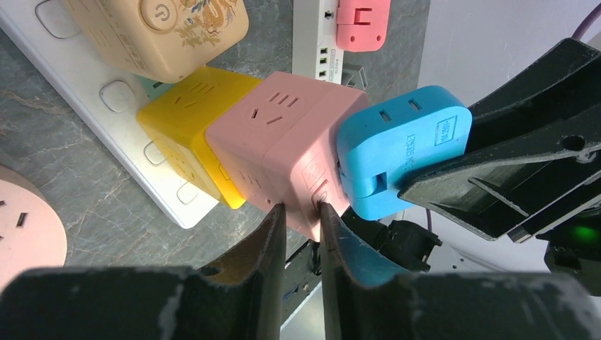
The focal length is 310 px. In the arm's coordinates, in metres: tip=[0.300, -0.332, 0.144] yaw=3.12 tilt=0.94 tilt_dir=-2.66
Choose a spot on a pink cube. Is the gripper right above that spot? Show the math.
Pink cube: at (272, 136)
Where the gripper would land: (259, 189)
Offset right in the image ≈ -0.006 m, after correcting for the viewing angle (in raw pixels, the point is right of the landing spot)
Offset up in the image ≈ 0.037 m
Image right, in the arm's axes = (cos(yaw), sin(yaw)) = (cos(3.12), sin(3.12)) = (-1.000, 0.022)
Image up, in the arm's axes = (-sin(yaw), cos(yaw)) = (-0.022, -1.000)
Move = offset right * image right + offset up * image up = -0.006 * (-1.000, 0.022) + 0.037 * (-0.022, -1.000) = (0.005, -0.037) m
New position = tip + move = (0.300, -0.332) + (0.005, -0.037) = (0.305, -0.369) m
Distance to move = sqrt(0.005^2 + (-0.037)^2) = 0.037 m
Lined up (within 0.02 m)? 0.037 >= 0.02, so no
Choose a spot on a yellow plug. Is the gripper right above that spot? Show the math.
Yellow plug: at (176, 118)
Where the gripper would land: (259, 189)
Offset right in the image ≈ -0.016 m
Offset up in the image ≈ 0.035 m
Image right, in the arm's axes = (cos(yaw), sin(yaw)) = (cos(3.12), sin(3.12)) = (-1.000, 0.022)
Image up, in the arm's axes = (-sin(yaw), cos(yaw)) = (-0.022, -1.000)
Move = offset right * image right + offset up * image up = -0.016 * (-1.000, 0.022) + 0.035 * (-0.022, -1.000) = (0.015, -0.035) m
New position = tip + move = (0.300, -0.332) + (0.015, -0.035) = (0.315, -0.367) m
Distance to move = sqrt(0.015^2 + (-0.035)^2) = 0.038 m
Lined up (within 0.02 m)? 0.038 >= 0.02, so no
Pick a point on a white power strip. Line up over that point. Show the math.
White power strip: at (318, 56)
Where the gripper would land: (259, 189)
Offset right in the image ≈ 0.154 m
Offset up in the image ≈ 0.047 m
Image right, in the arm's axes = (cos(yaw), sin(yaw)) = (cos(3.12), sin(3.12)) = (-1.000, 0.022)
Image up, in the arm's axes = (-sin(yaw), cos(yaw)) = (-0.022, -1.000)
Move = offset right * image right + offset up * image up = 0.154 * (-1.000, 0.022) + 0.047 * (-0.022, -1.000) = (-0.155, -0.044) m
New position = tip + move = (0.300, -0.332) + (-0.155, -0.044) = (0.145, -0.376) m
Distance to move = sqrt((-0.155)^2 + (-0.044)^2) = 0.161 m
Lined up before the move (within 0.02 m)? 0.161 >= 0.02, so no
